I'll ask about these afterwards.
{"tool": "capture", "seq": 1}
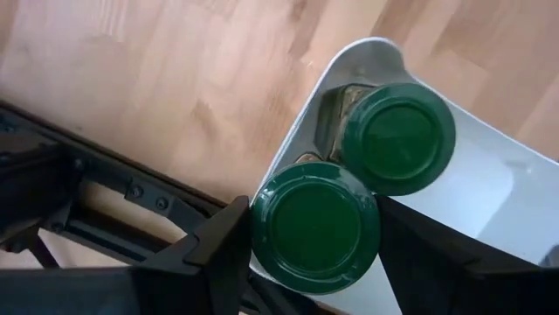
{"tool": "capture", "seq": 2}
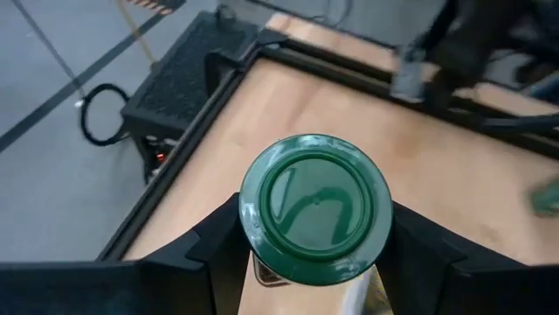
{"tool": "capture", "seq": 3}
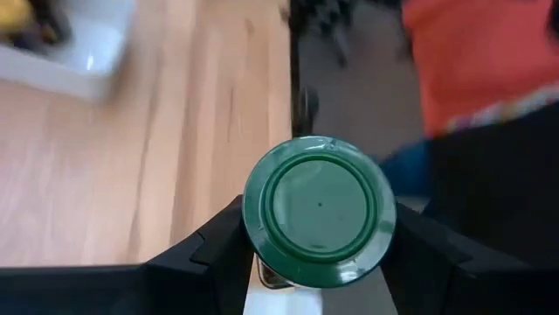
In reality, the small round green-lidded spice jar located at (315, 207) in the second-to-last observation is four centimetres wide.
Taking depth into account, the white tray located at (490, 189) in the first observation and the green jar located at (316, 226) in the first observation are twenty-one centimetres apart.
